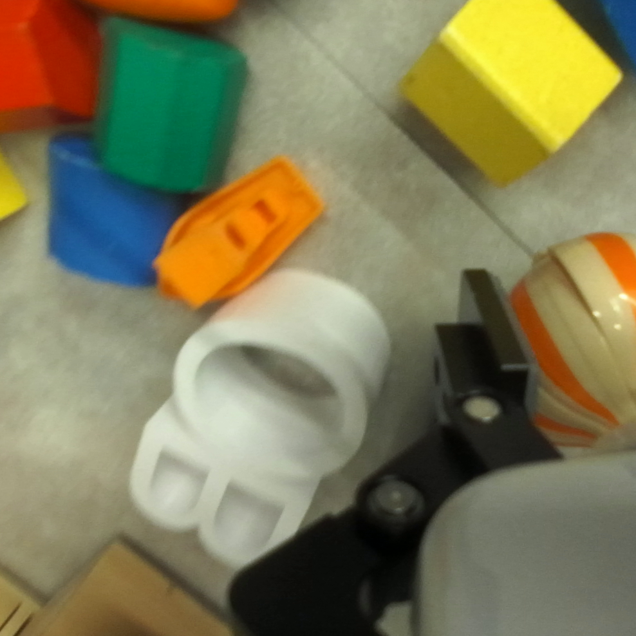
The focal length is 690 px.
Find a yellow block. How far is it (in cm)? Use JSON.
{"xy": [513, 72], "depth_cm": 15.9}
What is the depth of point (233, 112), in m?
0.206
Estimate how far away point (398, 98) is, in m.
0.203
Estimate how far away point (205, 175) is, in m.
0.206
